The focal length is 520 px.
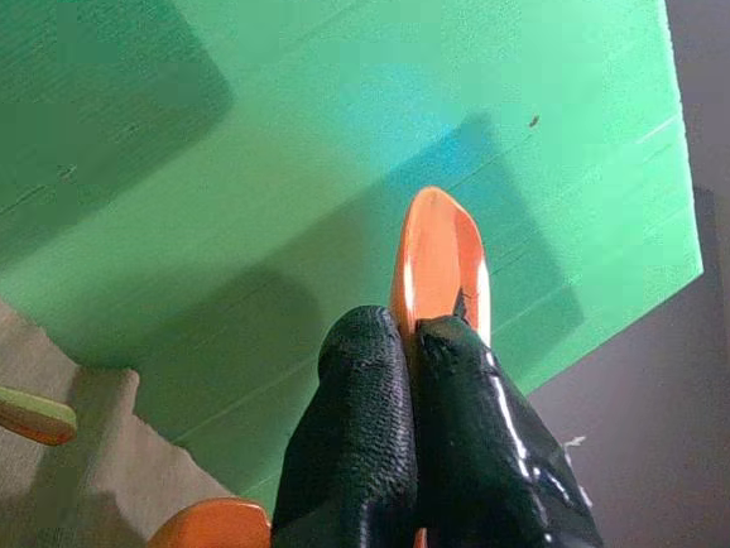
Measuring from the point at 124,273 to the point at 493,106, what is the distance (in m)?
0.263

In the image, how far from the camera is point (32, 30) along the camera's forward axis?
0.250m

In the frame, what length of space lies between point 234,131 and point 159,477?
23.6cm

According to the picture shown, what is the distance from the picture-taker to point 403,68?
319 mm

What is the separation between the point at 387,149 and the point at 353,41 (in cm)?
6.9

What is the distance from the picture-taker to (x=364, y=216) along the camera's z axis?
13.88 inches

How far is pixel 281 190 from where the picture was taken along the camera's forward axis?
0.325 m

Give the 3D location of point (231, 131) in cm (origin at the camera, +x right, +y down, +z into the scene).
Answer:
(-7.7, -8.3, 30.1)

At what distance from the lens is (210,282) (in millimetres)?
336

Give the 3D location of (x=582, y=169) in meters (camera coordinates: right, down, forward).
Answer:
(0.169, -0.081, 0.401)

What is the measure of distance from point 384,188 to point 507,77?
0.110 meters

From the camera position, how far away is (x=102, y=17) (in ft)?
0.842

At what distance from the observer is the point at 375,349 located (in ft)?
0.238

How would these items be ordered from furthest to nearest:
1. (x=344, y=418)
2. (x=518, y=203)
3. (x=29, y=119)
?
(x=518, y=203), (x=29, y=119), (x=344, y=418)

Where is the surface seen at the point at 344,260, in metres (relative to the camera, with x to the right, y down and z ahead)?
(-0.014, -0.009, 0.362)

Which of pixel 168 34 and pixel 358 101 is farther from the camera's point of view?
pixel 358 101

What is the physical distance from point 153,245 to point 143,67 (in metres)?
0.101

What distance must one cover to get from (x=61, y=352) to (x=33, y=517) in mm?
112

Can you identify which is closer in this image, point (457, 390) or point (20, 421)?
point (457, 390)

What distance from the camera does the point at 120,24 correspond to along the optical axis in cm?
26.0

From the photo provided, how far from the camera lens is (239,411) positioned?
39.2 centimetres

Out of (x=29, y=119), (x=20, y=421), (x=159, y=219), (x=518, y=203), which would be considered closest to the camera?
(x=20, y=421)

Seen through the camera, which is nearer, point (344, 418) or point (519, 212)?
point (344, 418)
